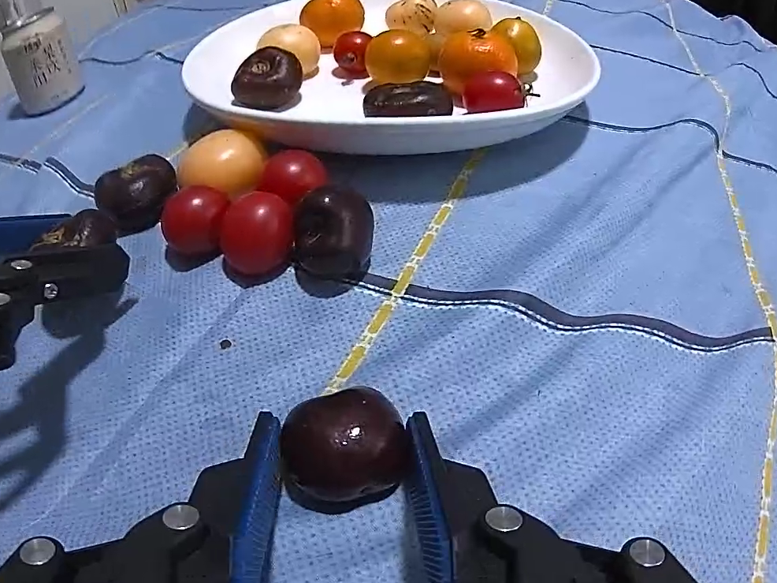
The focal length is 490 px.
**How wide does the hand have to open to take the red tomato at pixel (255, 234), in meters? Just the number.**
0.028

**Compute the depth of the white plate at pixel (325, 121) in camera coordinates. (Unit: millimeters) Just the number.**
188

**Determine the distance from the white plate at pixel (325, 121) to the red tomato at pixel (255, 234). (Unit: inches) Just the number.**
2.2

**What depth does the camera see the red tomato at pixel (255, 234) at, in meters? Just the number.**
0.174

